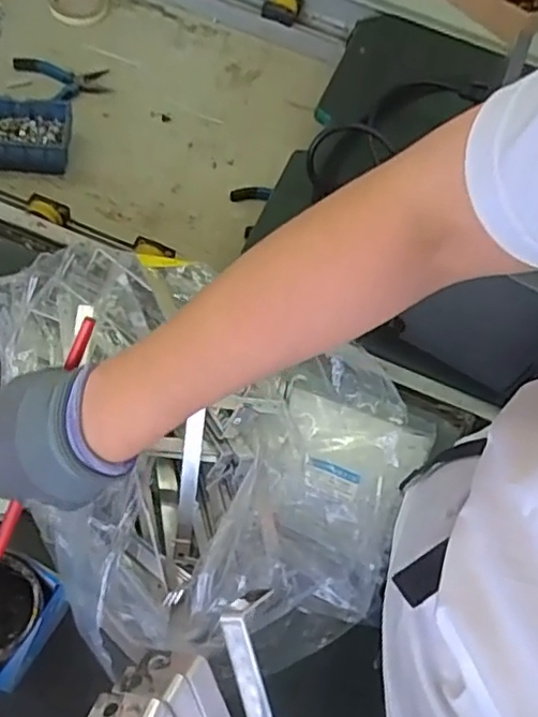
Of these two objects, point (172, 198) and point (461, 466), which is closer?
point (461, 466)

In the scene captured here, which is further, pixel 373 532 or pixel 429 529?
pixel 373 532

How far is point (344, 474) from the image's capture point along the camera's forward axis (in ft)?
2.183

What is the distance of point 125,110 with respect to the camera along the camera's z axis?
1.040 m

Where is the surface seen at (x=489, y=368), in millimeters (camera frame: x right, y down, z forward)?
(240, 17, 773)

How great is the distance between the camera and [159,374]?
0.383 metres

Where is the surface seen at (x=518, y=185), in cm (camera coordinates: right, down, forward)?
(10.4, -7.1, 31.0)

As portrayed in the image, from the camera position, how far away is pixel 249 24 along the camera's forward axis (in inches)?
45.70

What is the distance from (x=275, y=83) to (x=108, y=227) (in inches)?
16.06

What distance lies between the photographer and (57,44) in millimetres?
1087

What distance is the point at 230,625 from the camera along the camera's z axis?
330mm

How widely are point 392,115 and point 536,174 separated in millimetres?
736

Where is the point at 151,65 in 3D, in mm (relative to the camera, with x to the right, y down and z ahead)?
(-190, -447, 1091)

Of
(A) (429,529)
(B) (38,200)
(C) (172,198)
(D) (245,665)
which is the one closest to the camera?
(D) (245,665)

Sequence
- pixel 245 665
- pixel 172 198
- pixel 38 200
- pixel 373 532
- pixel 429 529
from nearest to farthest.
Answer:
pixel 245 665 < pixel 429 529 < pixel 373 532 < pixel 38 200 < pixel 172 198

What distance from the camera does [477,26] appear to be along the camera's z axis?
3.775 ft

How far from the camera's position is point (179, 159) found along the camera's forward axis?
1.012 metres

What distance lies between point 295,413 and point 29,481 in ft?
1.185

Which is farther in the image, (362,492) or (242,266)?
(362,492)

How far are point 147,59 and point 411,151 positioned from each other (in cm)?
84.7

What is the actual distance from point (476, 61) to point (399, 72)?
4.77 inches

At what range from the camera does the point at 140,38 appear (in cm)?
112.8

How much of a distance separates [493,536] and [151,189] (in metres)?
0.740
